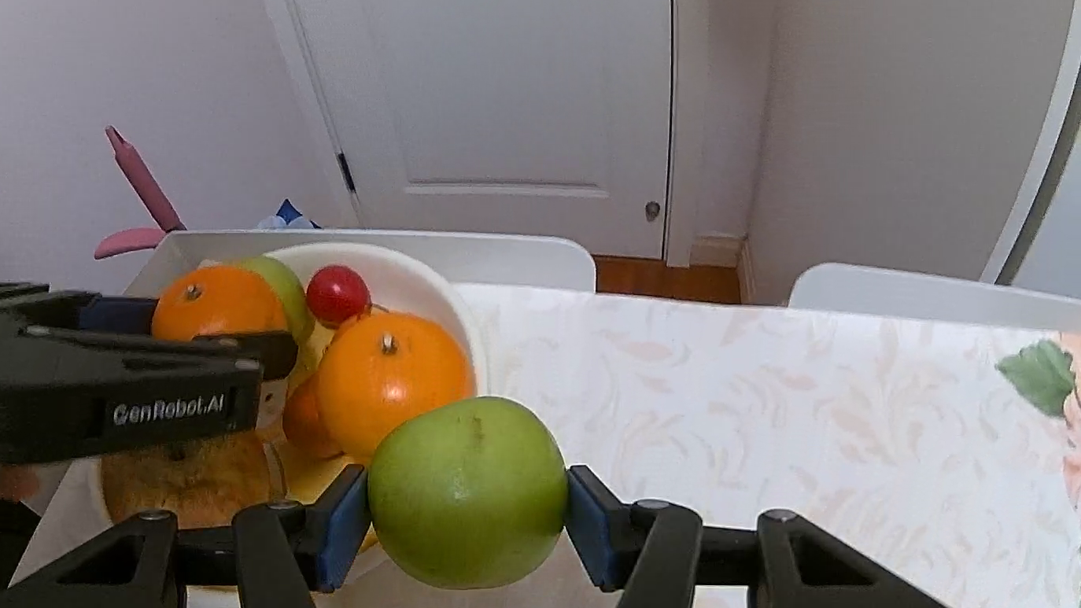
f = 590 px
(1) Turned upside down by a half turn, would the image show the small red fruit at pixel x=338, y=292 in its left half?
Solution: No.
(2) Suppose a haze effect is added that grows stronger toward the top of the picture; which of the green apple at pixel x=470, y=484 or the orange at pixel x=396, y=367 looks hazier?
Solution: The orange.
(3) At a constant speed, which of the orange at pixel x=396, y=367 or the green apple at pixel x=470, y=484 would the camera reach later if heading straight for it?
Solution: The orange.
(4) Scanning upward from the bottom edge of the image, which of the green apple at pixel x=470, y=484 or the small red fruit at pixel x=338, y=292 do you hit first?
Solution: The green apple.
